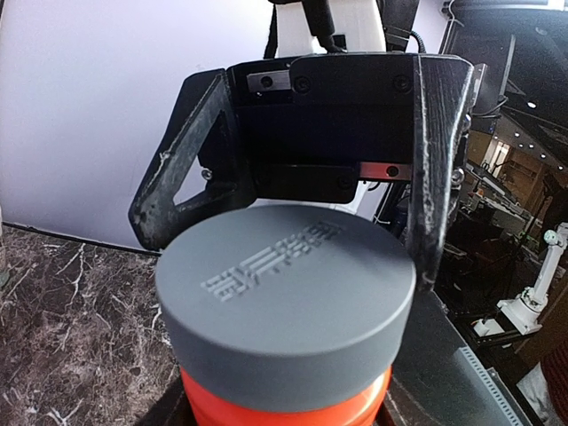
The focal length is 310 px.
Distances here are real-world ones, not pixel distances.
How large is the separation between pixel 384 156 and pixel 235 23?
20.48 inches

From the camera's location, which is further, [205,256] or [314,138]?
[314,138]

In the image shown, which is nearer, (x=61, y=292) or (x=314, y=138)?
(x=314, y=138)

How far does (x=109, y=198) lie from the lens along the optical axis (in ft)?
2.001

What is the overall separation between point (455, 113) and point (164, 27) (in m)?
0.584

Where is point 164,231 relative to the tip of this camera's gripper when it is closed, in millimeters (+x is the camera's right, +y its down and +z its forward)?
(-38, -49, 0)

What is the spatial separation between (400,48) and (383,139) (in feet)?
0.302

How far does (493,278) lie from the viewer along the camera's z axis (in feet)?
9.023

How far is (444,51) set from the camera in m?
0.583

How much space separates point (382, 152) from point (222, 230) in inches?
3.49

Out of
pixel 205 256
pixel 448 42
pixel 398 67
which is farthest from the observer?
pixel 448 42

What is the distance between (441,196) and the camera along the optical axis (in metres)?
0.061

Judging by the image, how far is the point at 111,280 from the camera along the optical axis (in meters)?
0.512

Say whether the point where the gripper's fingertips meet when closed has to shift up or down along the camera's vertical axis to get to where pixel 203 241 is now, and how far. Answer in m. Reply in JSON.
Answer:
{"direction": "up", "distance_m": 0.048}

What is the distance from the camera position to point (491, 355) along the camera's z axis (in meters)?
0.614

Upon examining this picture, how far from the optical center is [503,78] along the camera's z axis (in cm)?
45.3

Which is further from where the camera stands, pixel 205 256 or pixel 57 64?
pixel 57 64

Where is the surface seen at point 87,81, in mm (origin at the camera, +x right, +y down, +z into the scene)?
(-379, -266, 490)

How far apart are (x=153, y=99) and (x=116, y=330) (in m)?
0.430

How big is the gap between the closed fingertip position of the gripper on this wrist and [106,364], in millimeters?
402

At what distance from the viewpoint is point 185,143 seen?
0.099 metres

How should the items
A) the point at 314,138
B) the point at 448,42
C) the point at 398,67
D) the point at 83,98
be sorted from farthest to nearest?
the point at 448,42 → the point at 83,98 → the point at 314,138 → the point at 398,67

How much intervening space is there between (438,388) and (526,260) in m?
4.185

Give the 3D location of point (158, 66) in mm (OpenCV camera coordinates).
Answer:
(-228, -285, 511)

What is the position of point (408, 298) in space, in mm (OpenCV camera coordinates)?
(23, 15, 49)

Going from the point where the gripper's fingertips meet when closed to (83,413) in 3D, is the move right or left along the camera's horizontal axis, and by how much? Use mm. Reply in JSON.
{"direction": "left", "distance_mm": 50}

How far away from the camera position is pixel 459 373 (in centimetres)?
51.8
